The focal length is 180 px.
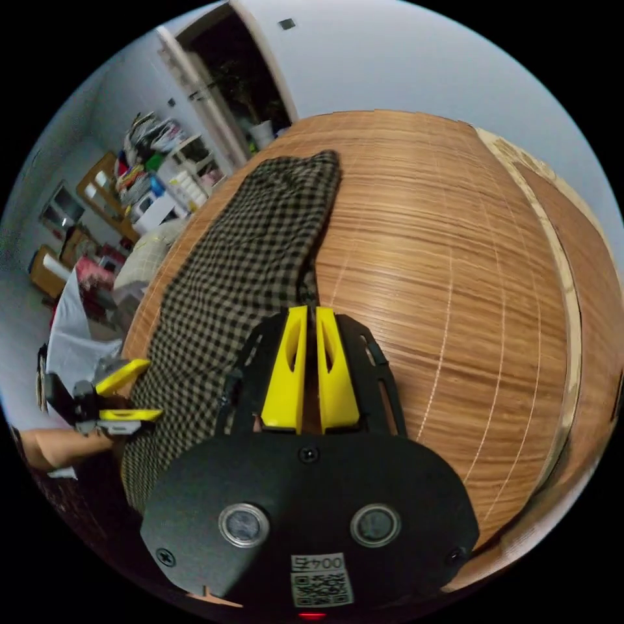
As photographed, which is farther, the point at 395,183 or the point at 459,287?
the point at 395,183

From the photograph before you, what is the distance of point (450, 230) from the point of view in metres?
0.218

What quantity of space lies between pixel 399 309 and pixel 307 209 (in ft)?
0.703

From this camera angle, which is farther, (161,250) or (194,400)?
(161,250)

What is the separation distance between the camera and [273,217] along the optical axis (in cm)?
29.3

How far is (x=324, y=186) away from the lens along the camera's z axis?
0.282m

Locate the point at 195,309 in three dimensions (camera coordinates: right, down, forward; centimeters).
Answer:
(-21.7, -1.5, 29.6)

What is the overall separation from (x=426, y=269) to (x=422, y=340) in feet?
0.319

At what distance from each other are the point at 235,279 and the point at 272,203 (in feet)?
0.520

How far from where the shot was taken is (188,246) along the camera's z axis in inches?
15.57

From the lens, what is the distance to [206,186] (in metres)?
1.876

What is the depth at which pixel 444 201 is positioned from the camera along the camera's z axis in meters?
0.240

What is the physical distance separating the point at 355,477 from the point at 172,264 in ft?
1.827

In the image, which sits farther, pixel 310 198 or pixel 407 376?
pixel 310 198

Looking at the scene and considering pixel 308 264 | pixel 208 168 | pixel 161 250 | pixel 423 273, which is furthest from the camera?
pixel 208 168

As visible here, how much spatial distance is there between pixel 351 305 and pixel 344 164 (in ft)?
1.259

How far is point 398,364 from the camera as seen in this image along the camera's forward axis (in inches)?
7.16

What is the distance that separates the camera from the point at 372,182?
0.985 ft

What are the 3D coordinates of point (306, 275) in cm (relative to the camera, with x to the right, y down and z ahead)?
(-0.9, -5.7, 25.0)

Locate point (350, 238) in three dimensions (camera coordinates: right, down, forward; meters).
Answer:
(0.057, -0.120, 0.260)

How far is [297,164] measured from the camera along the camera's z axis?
0.324m

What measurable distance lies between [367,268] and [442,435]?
0.734ft

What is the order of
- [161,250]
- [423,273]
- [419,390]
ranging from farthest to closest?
[161,250], [423,273], [419,390]
